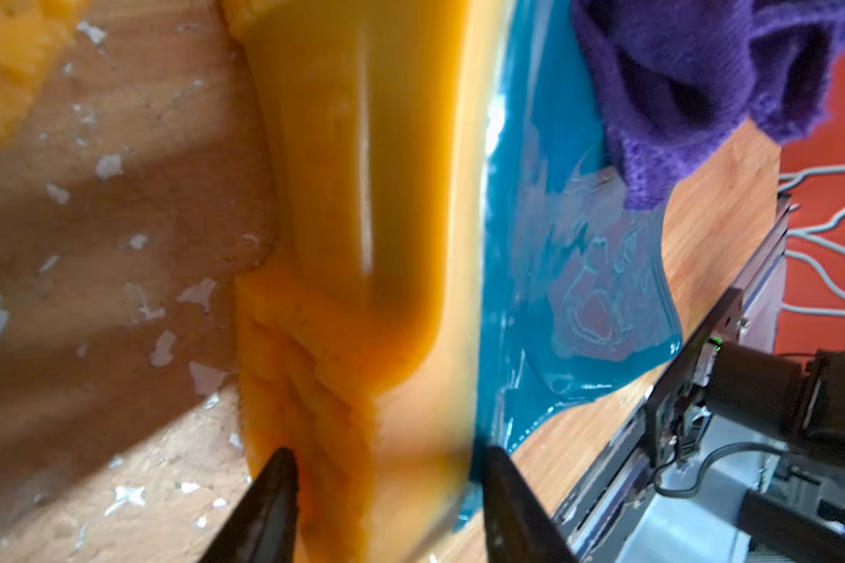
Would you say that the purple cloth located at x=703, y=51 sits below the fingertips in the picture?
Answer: no
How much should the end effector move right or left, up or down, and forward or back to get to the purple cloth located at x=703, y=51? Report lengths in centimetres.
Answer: 8.5 cm right, then 8.1 cm up, then 5.6 cm forward
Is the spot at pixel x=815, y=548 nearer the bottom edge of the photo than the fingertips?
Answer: yes
